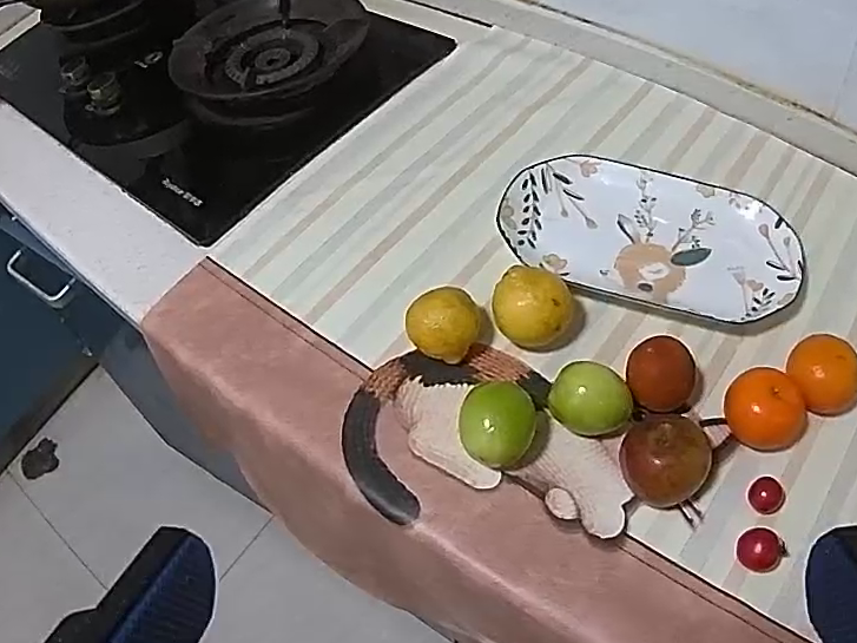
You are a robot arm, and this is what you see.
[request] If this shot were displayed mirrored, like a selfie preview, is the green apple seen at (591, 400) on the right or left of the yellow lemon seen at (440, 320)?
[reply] left
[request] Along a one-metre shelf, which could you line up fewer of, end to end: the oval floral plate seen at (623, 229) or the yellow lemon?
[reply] the oval floral plate
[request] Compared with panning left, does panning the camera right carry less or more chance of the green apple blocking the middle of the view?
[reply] more
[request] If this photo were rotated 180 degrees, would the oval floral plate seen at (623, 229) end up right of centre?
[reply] no
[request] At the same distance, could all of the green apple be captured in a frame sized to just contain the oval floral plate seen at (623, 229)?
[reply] yes
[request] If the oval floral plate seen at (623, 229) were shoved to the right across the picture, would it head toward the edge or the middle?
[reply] the edge
